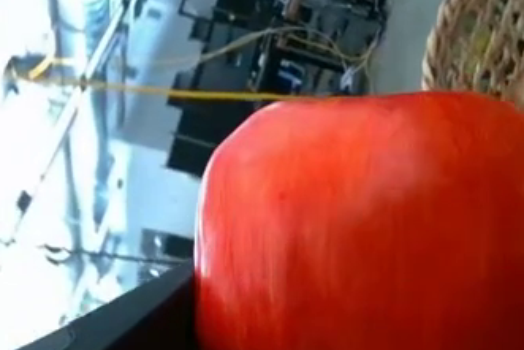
Is the red apple seen at x=394, y=263 higher or lower than the gripper's aim point in the wrist camera, and by what distance, in mm?
=> Roughly 22mm up.
How far does the red apple seen at x=394, y=263 lie from the point of view of this shot, in mm?
=> I'd estimate 70mm.
